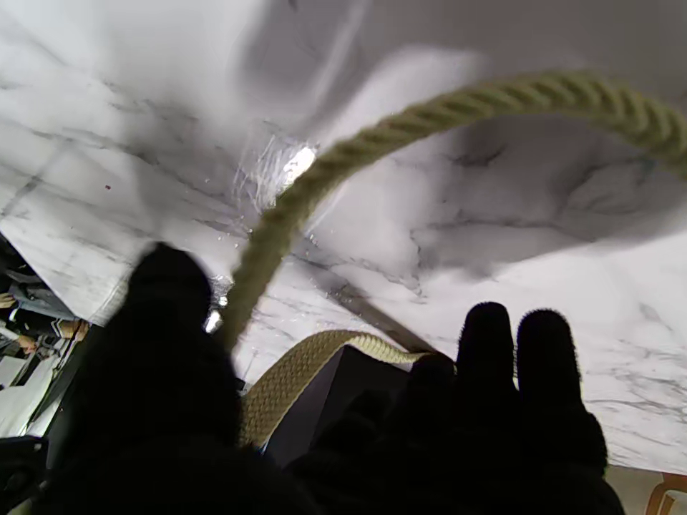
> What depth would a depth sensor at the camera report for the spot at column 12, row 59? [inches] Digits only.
6.3
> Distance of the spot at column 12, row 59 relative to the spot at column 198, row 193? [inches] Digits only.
3.2
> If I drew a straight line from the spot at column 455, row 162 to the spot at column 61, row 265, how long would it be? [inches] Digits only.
19.6
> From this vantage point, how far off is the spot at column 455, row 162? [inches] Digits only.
4.8
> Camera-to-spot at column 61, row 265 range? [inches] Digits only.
18.6
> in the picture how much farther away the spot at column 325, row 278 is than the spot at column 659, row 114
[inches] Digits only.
6.1
